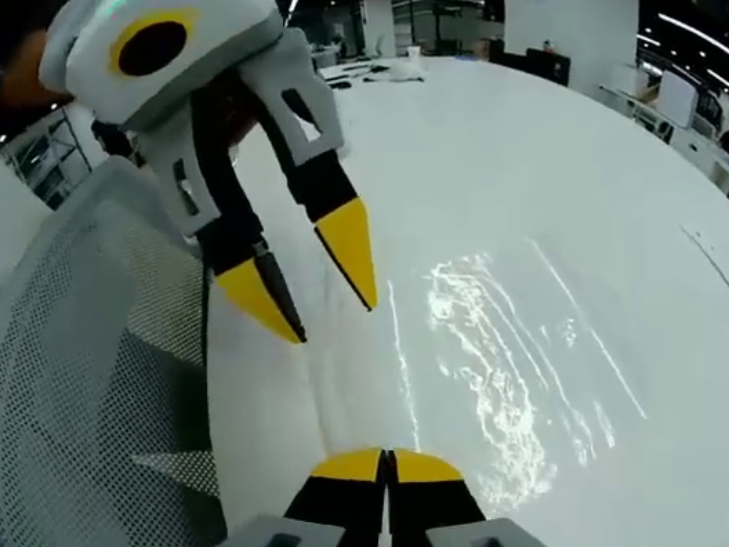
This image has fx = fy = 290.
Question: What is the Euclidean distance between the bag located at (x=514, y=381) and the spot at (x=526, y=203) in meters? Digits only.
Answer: 0.190

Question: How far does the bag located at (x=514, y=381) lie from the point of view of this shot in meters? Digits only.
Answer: 0.145

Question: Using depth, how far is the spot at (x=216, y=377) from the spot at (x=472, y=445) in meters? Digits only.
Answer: 0.168

